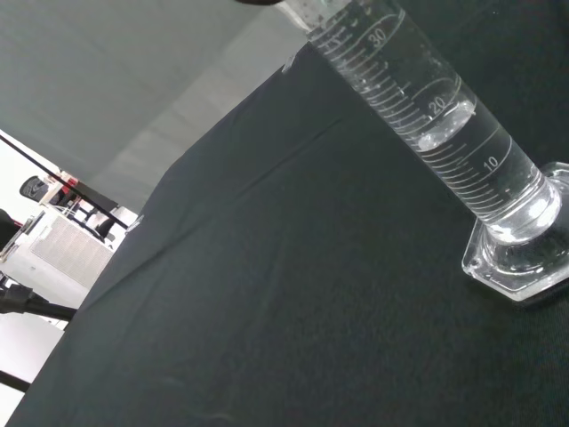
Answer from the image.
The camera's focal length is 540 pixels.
the surface at (219, 176) z-depth:
65.8 centimetres
depth at the surface at (256, 153):
59.7 centimetres
the surface at (455, 231) camera distance:
24.8 centimetres
the surface at (188, 114) depth (from camera):
212.3 centimetres
the surface at (436, 252) vs the surface at (554, 333) farther:
the surface at (436, 252)
the surface at (219, 176) / the surface at (554, 333) distance:
51.6 centimetres
the surface at (548, 407) depth from viewpoint:
16.2 centimetres
